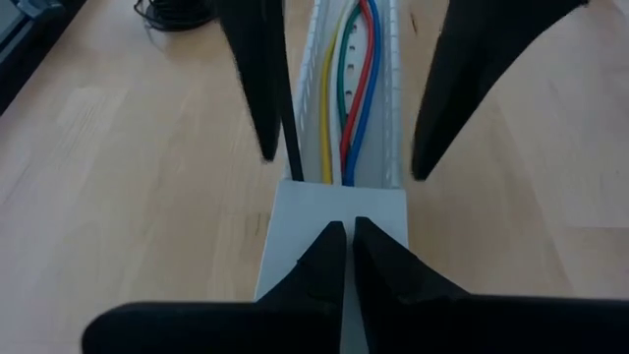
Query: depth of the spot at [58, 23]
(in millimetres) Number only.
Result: 254
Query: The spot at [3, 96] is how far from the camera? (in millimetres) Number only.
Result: 218
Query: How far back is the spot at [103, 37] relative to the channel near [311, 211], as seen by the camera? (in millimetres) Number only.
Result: 131
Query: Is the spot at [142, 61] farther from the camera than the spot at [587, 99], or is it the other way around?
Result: spot at [142, 61]
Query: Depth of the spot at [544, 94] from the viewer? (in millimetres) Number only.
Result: 206
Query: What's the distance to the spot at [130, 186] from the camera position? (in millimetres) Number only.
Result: 180
